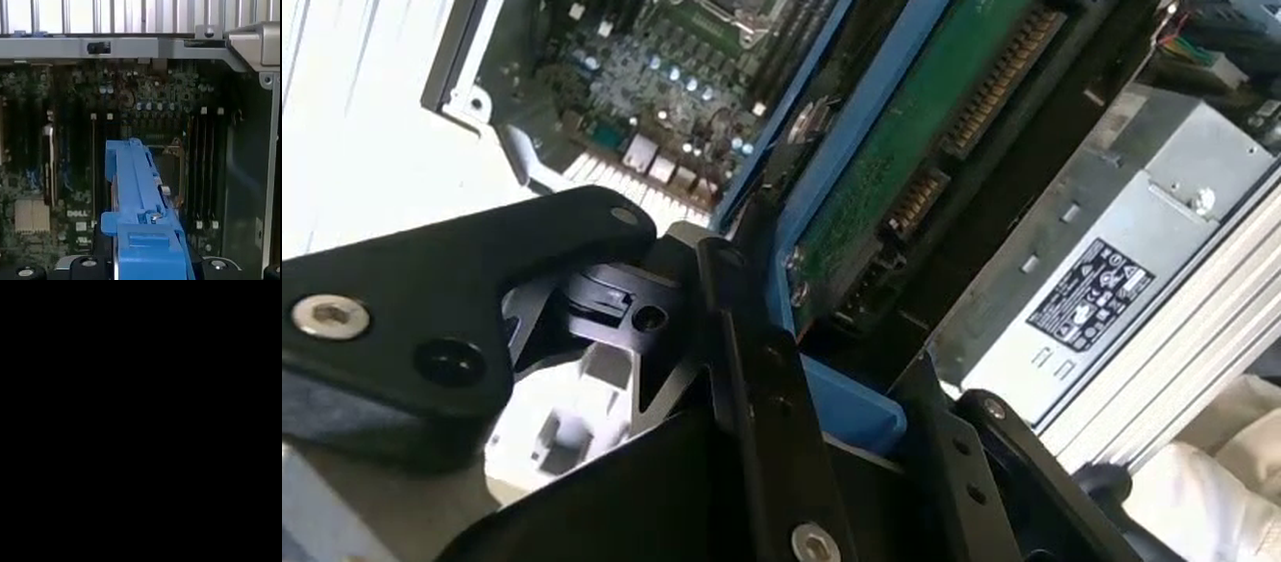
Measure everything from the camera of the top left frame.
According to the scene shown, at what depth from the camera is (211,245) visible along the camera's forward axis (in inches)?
21.00

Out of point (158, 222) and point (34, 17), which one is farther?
point (34, 17)

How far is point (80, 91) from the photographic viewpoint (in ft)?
1.56

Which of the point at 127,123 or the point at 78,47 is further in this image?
the point at 127,123

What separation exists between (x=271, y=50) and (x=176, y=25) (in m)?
0.18

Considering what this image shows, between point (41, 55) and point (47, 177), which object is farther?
point (47, 177)

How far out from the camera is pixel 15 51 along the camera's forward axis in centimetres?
31.0

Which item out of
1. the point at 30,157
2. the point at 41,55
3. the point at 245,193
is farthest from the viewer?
the point at 30,157

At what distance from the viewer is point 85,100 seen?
477 millimetres

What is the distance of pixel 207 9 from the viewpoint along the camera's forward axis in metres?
0.49

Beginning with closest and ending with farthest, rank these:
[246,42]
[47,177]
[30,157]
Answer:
[246,42], [47,177], [30,157]

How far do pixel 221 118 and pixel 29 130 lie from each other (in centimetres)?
24.5

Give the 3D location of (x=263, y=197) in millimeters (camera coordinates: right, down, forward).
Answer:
(120, 56, 384)

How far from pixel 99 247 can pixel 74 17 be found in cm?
39.9

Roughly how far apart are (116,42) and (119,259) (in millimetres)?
240

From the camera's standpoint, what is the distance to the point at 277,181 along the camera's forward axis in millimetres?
367

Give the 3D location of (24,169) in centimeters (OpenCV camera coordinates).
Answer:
(-15.0, 3.9, 48.7)

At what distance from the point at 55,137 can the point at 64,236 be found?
16.1cm

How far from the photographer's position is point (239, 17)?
0.49 meters

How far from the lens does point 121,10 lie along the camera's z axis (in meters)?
0.48

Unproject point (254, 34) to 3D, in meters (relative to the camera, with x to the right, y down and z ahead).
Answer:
(0.099, -0.092, 0.337)

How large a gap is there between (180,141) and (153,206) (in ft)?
1.16

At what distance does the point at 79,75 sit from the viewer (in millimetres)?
471
